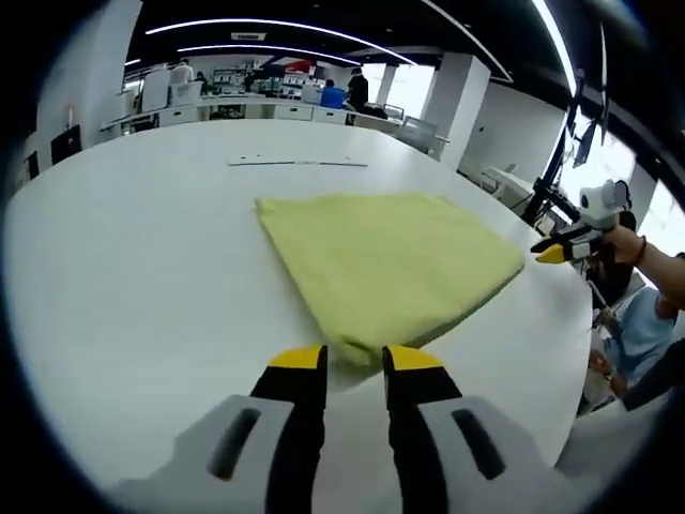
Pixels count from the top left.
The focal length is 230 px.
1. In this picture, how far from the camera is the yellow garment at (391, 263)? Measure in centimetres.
21.5
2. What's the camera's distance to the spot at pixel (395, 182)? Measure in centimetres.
43.0
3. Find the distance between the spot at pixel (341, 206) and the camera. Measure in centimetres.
28.6
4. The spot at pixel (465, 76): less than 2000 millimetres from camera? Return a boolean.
false
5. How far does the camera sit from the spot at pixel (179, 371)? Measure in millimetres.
92
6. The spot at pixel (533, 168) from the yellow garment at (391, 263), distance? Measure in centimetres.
504.0
